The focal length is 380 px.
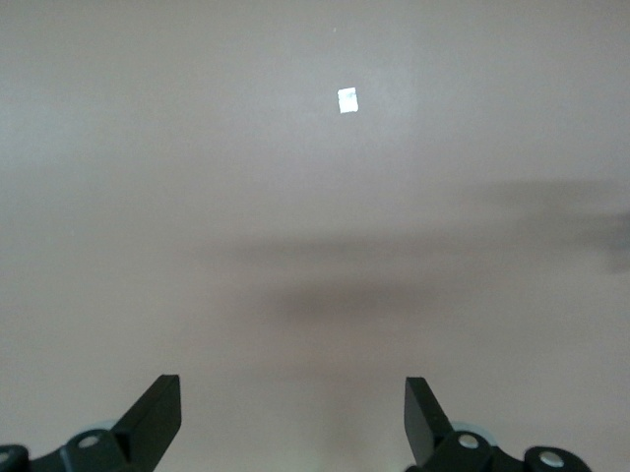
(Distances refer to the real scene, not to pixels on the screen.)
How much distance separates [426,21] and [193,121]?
1.157 feet

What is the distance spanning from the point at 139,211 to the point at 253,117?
0.23 meters

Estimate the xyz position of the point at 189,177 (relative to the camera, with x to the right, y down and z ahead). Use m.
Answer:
(-0.195, -0.095, 0.578)

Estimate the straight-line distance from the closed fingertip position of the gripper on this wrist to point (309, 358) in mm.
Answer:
487

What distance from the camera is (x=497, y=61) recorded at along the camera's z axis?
510mm

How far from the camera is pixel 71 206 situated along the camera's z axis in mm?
603

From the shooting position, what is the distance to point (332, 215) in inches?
22.63

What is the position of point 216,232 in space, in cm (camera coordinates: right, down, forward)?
(-15.9, -1.2, 59.5)

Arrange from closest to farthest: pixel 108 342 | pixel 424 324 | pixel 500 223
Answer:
pixel 500 223 → pixel 424 324 → pixel 108 342

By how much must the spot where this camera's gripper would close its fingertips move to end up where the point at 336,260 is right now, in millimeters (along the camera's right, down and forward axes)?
(38, -32, 426)

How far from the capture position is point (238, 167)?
1.866 feet

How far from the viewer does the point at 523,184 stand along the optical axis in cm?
54.4

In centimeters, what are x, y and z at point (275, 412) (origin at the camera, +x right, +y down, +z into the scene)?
(-7.5, 30.0, 66.1)

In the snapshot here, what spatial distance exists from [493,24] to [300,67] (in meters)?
0.26

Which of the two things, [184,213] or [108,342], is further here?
[108,342]

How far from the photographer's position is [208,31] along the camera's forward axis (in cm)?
52.8

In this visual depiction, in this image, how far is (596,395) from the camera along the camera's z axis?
0.61 meters

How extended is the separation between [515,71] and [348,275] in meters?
0.37

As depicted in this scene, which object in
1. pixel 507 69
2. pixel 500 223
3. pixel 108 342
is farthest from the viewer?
pixel 108 342

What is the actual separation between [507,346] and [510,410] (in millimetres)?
117

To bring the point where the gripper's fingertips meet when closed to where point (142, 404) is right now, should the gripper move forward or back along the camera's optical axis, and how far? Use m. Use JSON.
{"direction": "back", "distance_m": 0.039}

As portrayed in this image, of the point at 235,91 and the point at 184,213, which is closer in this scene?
the point at 235,91

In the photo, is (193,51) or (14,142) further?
(14,142)

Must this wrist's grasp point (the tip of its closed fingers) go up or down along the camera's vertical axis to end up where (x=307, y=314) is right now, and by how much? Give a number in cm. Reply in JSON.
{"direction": "down", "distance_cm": 5.7}

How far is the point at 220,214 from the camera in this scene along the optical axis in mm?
587

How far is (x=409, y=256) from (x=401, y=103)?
22.2cm

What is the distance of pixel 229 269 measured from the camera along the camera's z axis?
60.7 centimetres
